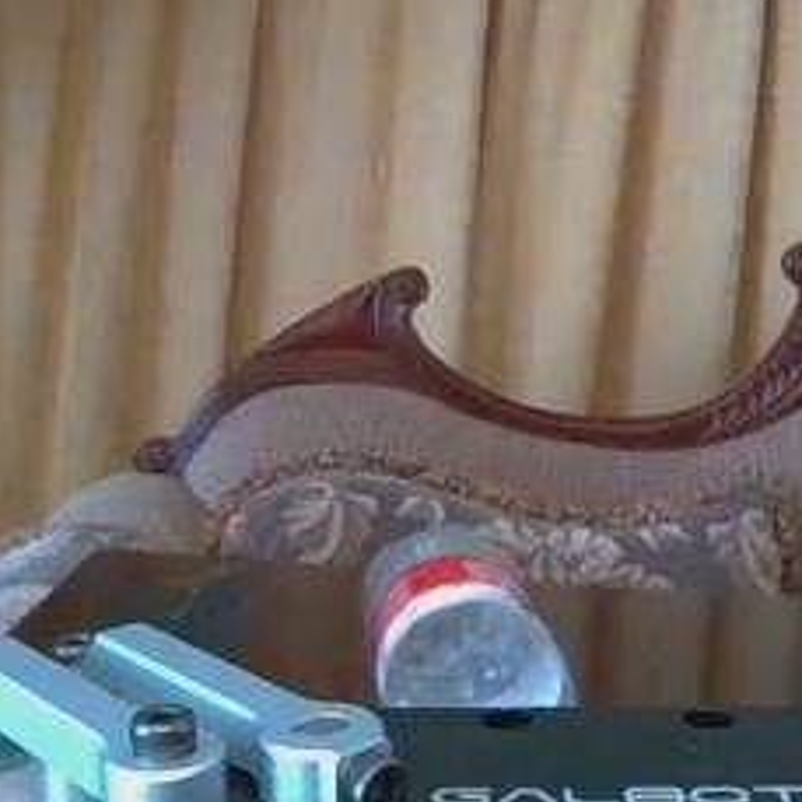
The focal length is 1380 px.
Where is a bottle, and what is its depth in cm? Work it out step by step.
Position in the image: (457, 635)
Endpoints: (365, 618), (541, 618)
Size in pixels = 541 - 365 = 176 px
Real size ~ 6.3 cm
Distance from the camera = focal length * real size / size in pixels = 1380 * 6.3 / 176 = 49.4 cm
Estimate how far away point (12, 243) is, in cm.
237.9
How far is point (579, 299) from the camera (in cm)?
241.3
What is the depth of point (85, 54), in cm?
236.4
